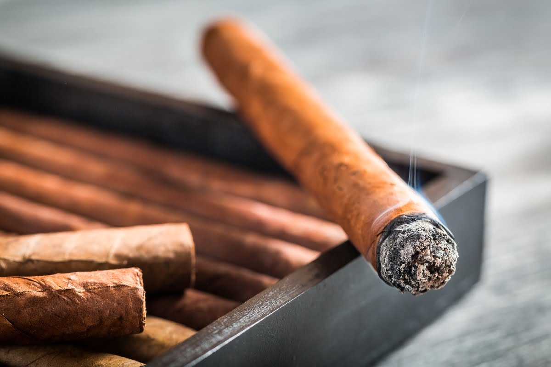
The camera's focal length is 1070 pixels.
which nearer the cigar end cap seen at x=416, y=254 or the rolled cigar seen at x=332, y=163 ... cigar end cap
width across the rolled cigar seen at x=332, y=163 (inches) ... 0.8
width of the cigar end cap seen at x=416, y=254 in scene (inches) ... 0.7
